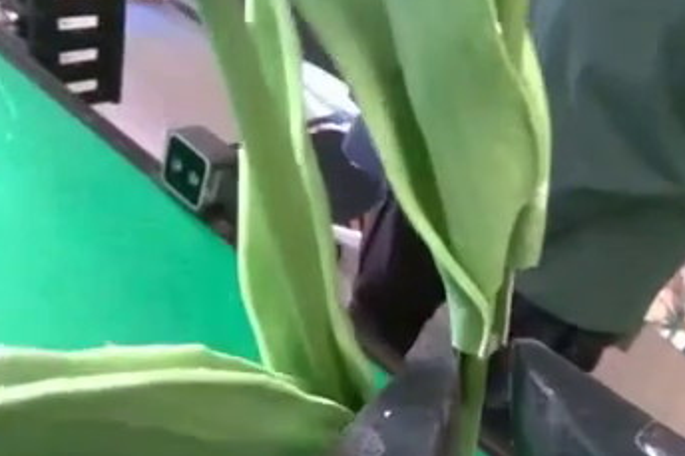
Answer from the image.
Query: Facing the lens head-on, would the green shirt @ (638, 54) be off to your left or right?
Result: left
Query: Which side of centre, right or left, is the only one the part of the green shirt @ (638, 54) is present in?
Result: right
